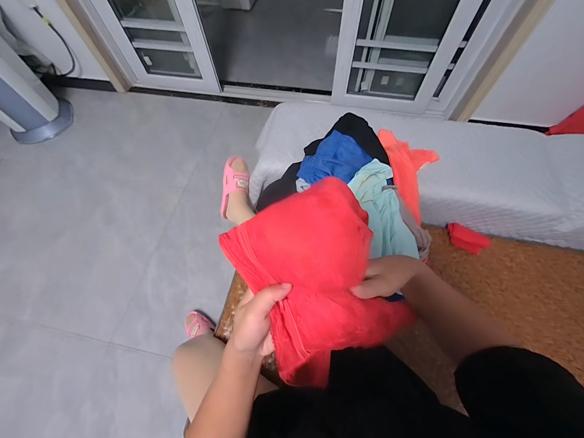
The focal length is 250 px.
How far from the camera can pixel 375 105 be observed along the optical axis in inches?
65.85

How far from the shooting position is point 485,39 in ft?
4.035

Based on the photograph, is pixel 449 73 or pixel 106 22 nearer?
pixel 449 73

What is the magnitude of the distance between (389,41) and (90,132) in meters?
2.167

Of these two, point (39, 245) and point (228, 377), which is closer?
point (228, 377)

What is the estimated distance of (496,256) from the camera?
0.772 meters

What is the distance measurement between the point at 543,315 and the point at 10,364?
200.1 cm

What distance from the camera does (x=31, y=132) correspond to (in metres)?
1.769

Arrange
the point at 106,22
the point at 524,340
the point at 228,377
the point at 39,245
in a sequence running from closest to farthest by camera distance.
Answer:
the point at 228,377, the point at 524,340, the point at 39,245, the point at 106,22

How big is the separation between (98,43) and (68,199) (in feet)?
3.559

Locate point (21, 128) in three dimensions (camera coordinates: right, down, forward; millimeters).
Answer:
(-1861, -620, 1698)

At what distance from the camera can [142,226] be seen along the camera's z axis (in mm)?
1348

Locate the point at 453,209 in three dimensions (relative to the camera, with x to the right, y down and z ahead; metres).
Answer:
(0.484, -0.028, 0.737)

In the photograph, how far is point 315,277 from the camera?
0.754 ft

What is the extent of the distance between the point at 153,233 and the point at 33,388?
0.771 meters

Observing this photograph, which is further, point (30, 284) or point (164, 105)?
point (164, 105)

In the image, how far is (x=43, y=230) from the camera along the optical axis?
4.635ft

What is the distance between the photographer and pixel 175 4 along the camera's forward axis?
55.23 inches

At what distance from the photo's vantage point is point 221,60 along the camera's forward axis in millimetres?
2063

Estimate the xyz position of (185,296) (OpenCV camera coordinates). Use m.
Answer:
(-0.491, 0.357, 1.137)

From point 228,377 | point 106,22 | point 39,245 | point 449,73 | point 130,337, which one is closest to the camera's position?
point 228,377

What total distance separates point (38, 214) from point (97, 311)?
2.882 feet

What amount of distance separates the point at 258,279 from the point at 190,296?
100.9 cm
